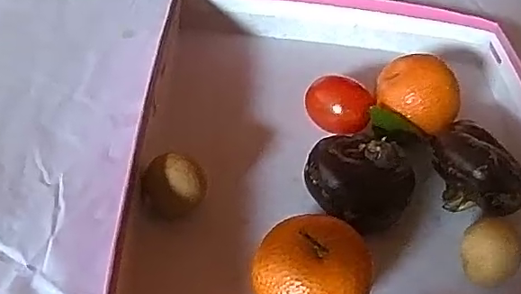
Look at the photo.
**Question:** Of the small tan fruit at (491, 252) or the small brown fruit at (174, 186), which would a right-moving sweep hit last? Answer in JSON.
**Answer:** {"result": "the small tan fruit"}

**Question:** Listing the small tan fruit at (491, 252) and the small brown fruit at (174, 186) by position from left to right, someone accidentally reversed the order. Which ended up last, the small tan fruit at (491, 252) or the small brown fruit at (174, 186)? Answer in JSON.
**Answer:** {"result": "the small brown fruit"}

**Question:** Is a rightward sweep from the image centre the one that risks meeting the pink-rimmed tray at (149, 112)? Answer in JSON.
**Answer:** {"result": "no"}

